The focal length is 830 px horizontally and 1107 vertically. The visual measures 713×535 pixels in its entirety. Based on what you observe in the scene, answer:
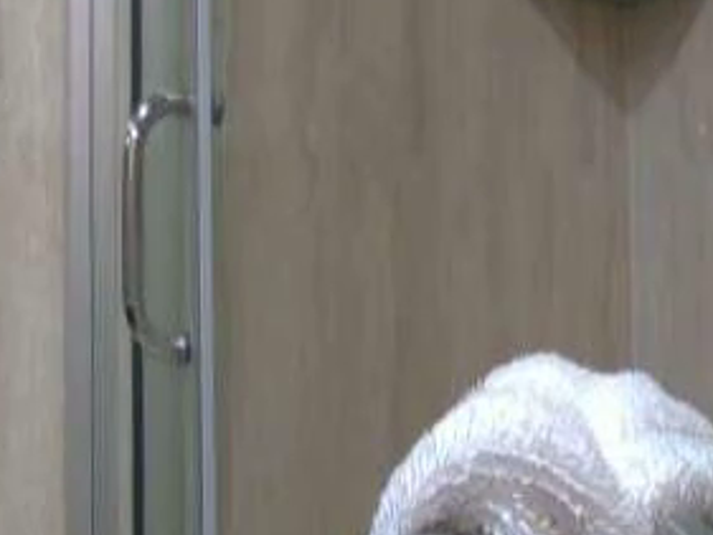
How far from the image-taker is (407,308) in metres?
1.25

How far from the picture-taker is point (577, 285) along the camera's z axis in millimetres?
1347

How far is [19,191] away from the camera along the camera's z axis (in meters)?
1.08

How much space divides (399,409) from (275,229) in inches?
10.52

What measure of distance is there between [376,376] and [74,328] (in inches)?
15.55

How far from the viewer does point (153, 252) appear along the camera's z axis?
0.69 meters

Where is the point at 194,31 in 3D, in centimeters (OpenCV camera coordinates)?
(-12.1, -14.0, 69.1)

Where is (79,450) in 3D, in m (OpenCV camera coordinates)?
(-0.309, 0.158, 1.063)

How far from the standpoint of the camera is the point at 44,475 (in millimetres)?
1079

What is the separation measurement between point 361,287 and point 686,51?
590 mm

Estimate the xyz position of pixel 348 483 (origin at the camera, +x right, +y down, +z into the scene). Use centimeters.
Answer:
(-0.2, 22.8, 121.1)

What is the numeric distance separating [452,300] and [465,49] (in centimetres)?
29.7

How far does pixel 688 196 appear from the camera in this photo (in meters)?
1.24

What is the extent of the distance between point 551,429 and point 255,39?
1.05 metres

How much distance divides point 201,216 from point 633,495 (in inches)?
21.35

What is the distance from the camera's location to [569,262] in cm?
134.3

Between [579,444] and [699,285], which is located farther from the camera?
[699,285]

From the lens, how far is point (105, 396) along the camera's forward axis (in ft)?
3.39

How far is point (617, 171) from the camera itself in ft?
4.52

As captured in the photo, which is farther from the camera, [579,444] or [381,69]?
[381,69]

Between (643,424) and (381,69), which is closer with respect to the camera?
(643,424)
